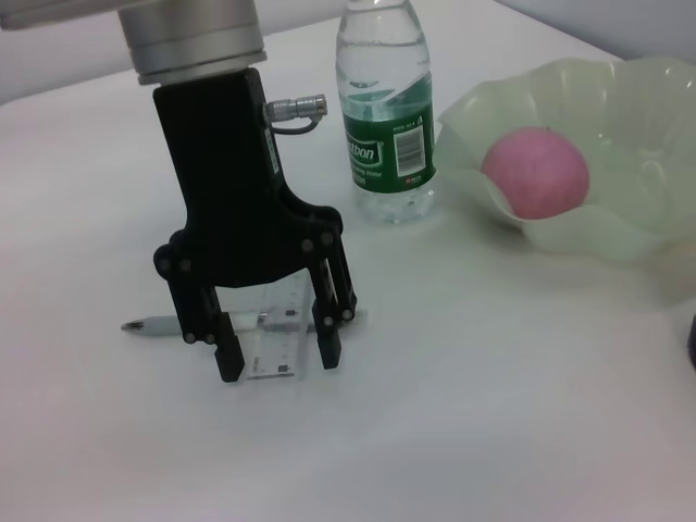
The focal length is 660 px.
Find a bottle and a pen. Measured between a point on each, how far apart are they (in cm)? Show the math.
Bottle: at (387, 121), depth ≈ 41.0 cm
Pen: at (164, 324), depth ≈ 40.1 cm
Offset in the image plane ≈ 18.5 cm
Depth offset = 41.0 - 40.1 = 0.9 cm
Distance = √(offset in the image plane² + depth offset²) = √(18.5² + 0.9²) = 18.5 cm
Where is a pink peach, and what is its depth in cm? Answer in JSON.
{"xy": [535, 171], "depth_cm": 39.9}
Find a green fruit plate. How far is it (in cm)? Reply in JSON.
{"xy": [620, 234], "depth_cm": 35.1}
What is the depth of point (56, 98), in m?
0.738
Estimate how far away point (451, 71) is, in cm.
65.7
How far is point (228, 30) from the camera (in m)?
0.260
